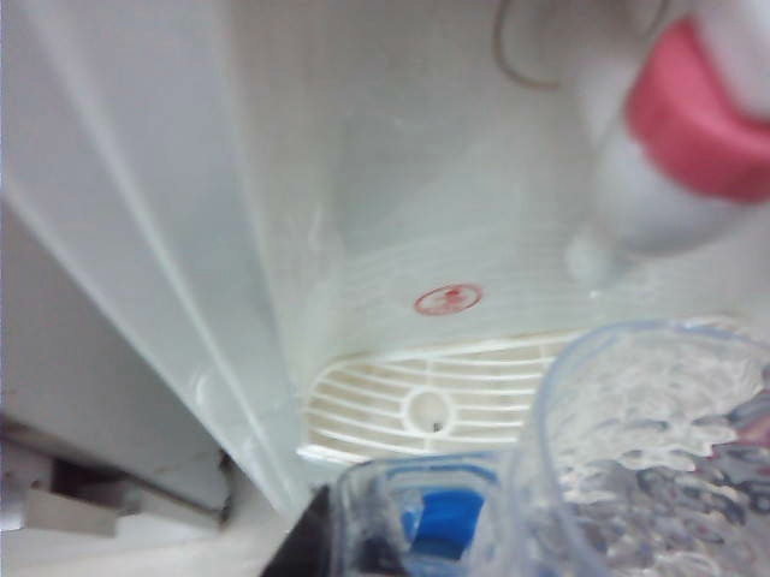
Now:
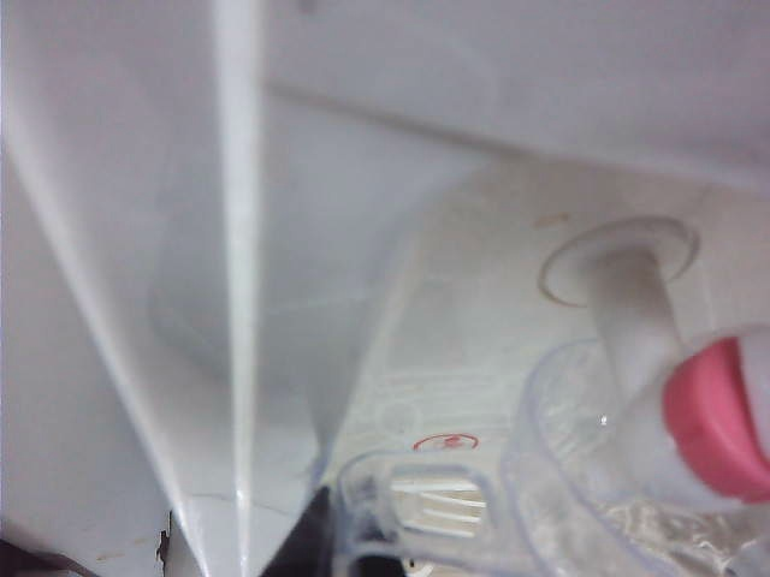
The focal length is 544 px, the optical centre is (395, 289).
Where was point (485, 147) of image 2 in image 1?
out of view
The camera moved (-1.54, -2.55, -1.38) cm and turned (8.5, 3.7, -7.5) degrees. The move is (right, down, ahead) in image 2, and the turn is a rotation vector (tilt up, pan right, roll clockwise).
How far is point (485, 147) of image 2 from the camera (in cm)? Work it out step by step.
In image 1: out of view, so can't triangulate
Estimated depth ≈ 11.9 cm
